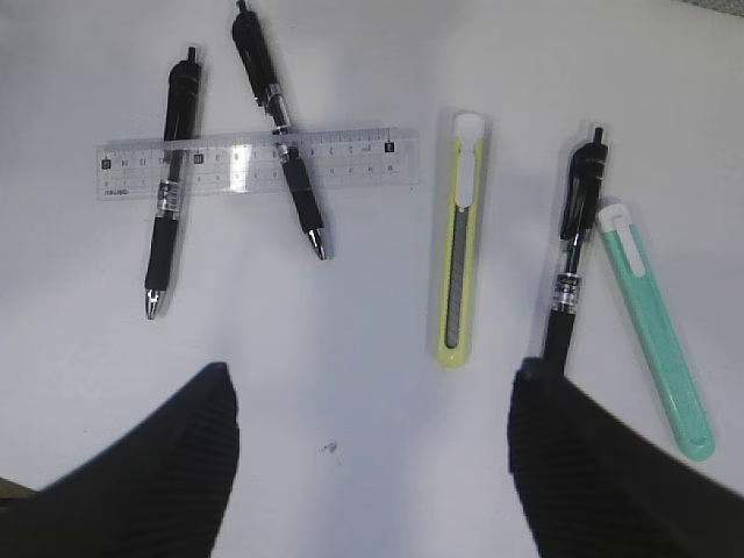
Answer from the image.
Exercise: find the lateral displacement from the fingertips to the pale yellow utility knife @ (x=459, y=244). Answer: 0.049 m to the right.
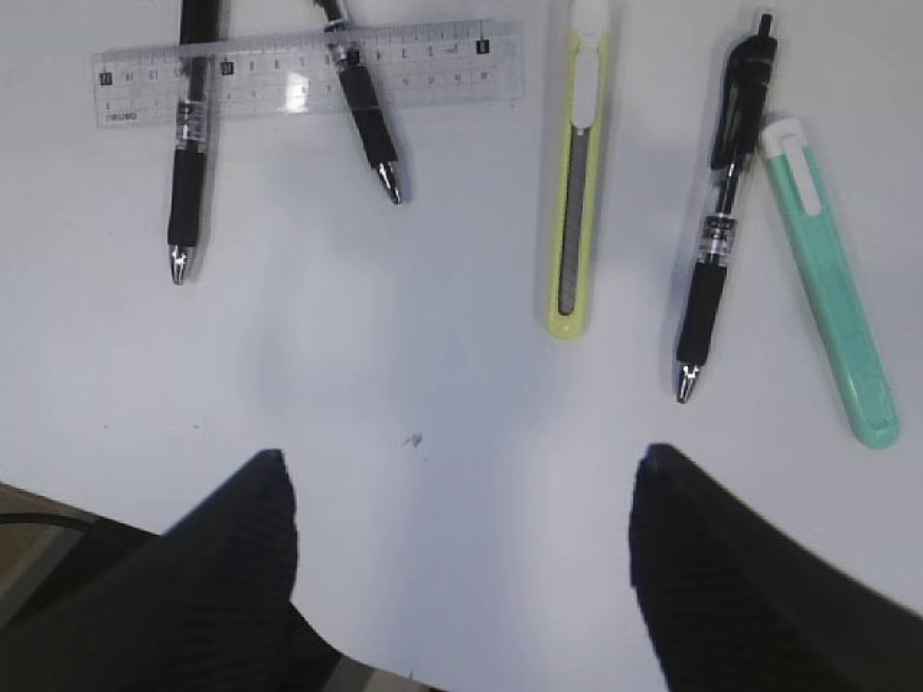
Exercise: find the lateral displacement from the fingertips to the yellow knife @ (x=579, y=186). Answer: 0.049 m to the right.
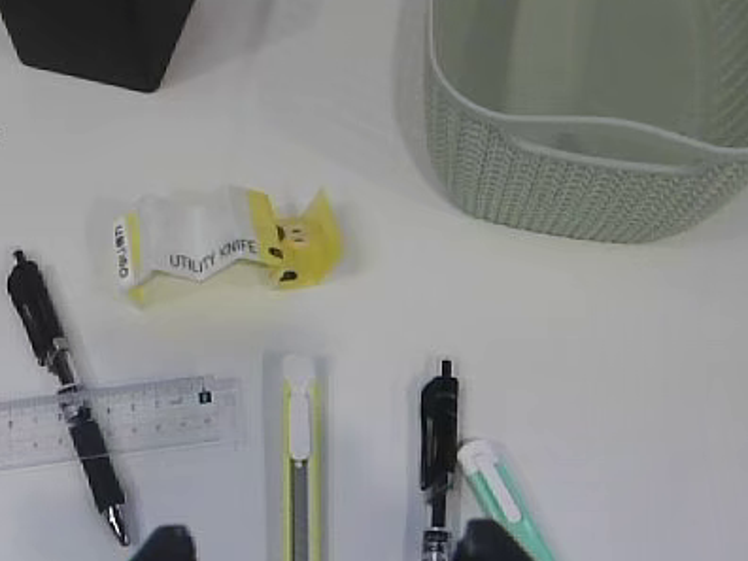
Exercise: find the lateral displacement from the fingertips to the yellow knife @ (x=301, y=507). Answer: 0.004 m to the left.
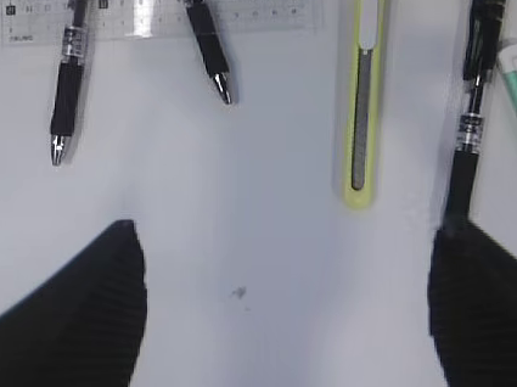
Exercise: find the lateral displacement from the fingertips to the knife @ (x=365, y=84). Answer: 0.046 m to the right.
